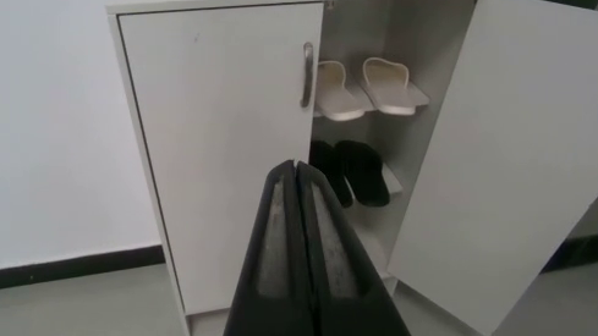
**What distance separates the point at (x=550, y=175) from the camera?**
Its depth is about 69.3 cm.

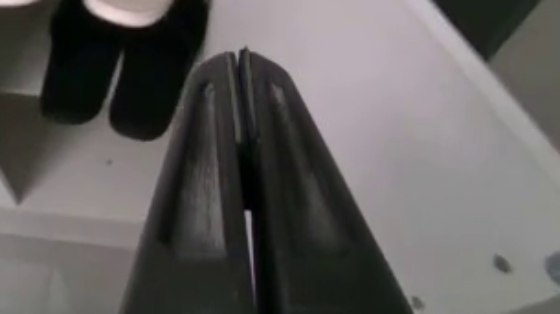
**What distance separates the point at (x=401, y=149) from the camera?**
Its depth is about 32.1 cm.

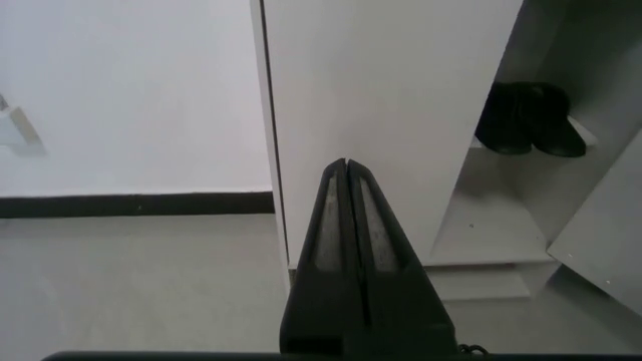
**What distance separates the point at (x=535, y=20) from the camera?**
Its depth is about 65.6 cm.

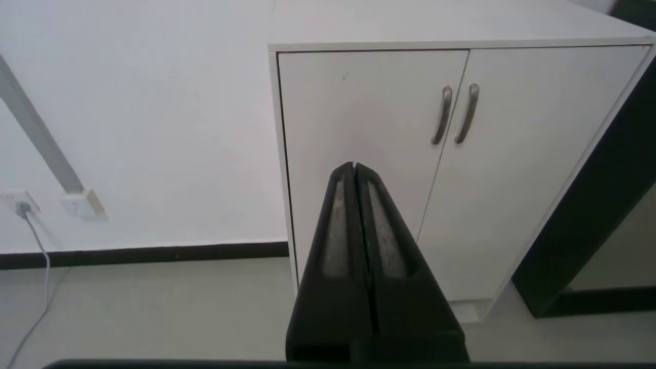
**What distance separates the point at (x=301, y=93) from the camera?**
Its depth is about 49.7 cm.

